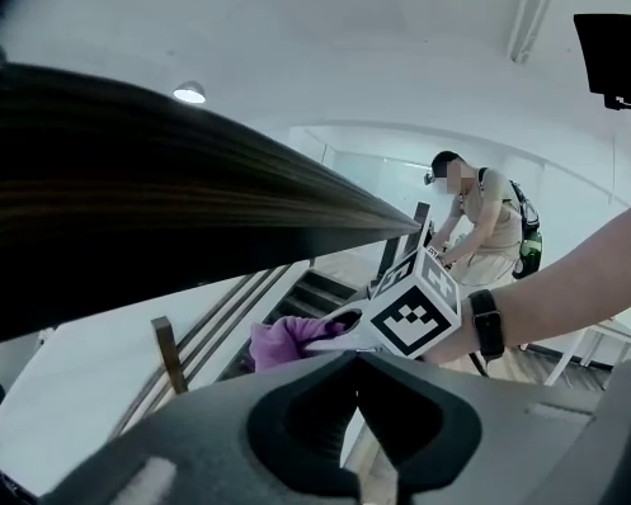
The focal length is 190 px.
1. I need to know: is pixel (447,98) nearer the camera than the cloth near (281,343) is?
no
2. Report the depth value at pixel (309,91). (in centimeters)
244.7 cm
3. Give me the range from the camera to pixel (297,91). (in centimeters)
255.0 cm
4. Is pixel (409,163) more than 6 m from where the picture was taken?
no
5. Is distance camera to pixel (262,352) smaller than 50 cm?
yes
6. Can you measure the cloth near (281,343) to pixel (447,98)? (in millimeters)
2707 mm
